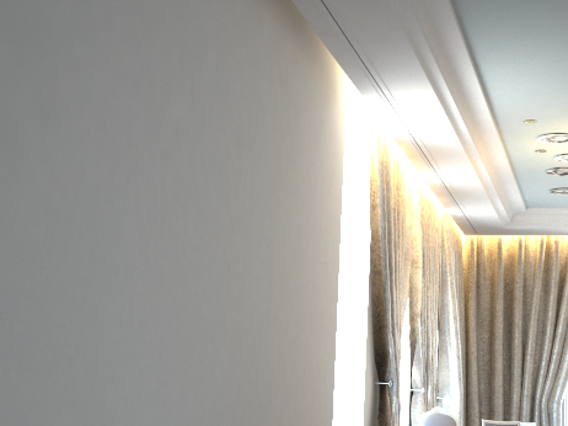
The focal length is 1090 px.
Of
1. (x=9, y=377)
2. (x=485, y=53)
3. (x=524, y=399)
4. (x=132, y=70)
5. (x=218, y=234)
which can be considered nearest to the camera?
(x=9, y=377)

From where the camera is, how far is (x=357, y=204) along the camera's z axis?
11966 mm

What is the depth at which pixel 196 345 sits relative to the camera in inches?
266

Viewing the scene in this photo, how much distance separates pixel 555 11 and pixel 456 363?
8347 millimetres

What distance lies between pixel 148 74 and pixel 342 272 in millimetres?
6135

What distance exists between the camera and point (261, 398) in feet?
26.4

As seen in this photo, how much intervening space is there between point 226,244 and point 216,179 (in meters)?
0.47

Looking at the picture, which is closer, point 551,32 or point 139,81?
point 139,81

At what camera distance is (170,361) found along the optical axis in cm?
634

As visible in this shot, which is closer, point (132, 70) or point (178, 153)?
point (132, 70)

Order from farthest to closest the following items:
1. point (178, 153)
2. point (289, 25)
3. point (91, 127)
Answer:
point (289, 25) > point (178, 153) > point (91, 127)

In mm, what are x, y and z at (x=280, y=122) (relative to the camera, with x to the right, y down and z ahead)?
(-29, -703, 8580)

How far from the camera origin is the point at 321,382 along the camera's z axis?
32.1ft

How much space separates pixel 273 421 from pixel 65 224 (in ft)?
12.2

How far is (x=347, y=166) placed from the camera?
1207cm

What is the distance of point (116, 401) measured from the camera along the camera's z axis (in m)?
5.62

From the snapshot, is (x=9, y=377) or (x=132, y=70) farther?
(x=132, y=70)

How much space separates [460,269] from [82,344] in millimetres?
12648

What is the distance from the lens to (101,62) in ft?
18.0

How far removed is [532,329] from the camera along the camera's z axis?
17.4 meters

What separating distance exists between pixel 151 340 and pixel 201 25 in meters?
2.06

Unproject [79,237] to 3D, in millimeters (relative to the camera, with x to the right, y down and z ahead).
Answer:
(-993, 116, 5233)

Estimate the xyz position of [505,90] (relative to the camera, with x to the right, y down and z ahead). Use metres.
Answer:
(2.17, -1.19, 10.97)
